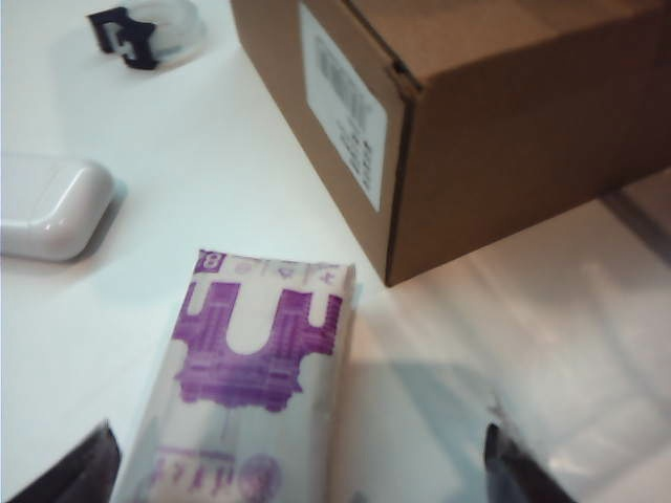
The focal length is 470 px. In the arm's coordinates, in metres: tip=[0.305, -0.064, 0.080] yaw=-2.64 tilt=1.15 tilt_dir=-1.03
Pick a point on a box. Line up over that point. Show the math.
Box: at (455, 123)
Going straight down, the gripper lands at: (314, 475)
Gap right in the image ~ 0.036 m
Gap up in the image ~ 0.070 m
Image right, in the arm's axes = (cos(yaw), sin(yaw)) = (cos(-2.64), sin(-2.64)) = (-0.877, -0.481)
Image up, in the arm's axes = (-sin(yaw), cos(yaw)) = (0.481, -0.877)
Move = gap right * image right + gap up * image up = 0.036 * (-0.877, -0.481) + 0.070 * (0.481, -0.877) = (0.002, -0.079) m
Goal = tip + move = (0.305, -0.064) + (0.002, -0.079) = (0.307, -0.143) m
Distance to move = sqrt(0.002**2 + (-0.079)**2) = 0.079 m
Lined up already (within 0.02 m)? 0.079 >= 0.02, so no
